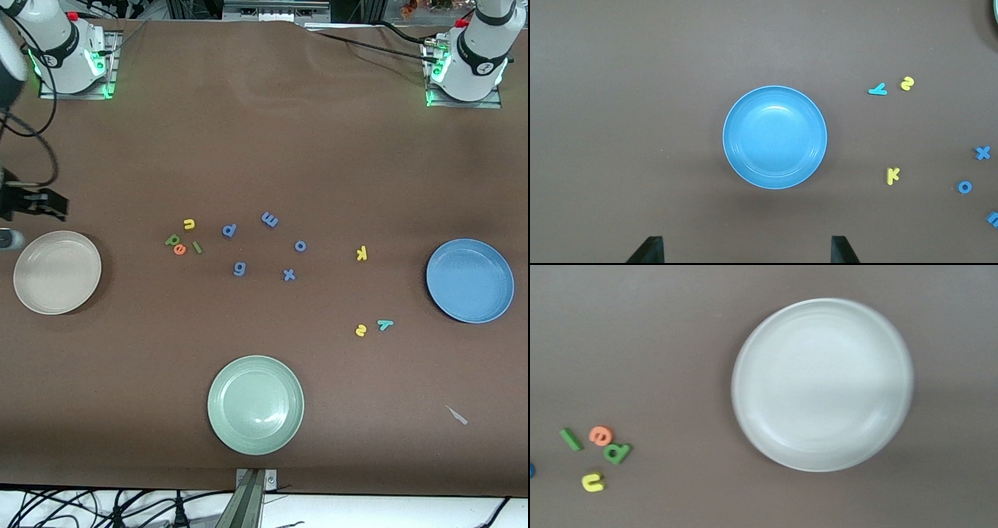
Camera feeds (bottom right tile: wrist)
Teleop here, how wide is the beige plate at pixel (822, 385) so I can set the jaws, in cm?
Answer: 20.7 cm
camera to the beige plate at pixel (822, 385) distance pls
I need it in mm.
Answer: 420 mm
